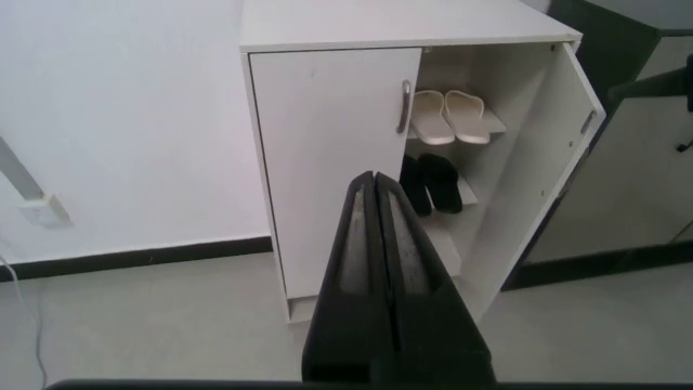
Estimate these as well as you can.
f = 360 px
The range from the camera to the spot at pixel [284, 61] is 19.7 in.
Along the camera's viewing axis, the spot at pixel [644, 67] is 25.3 in out.
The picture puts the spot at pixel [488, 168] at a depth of 34.0 in.
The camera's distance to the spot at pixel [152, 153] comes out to 35.8 in.
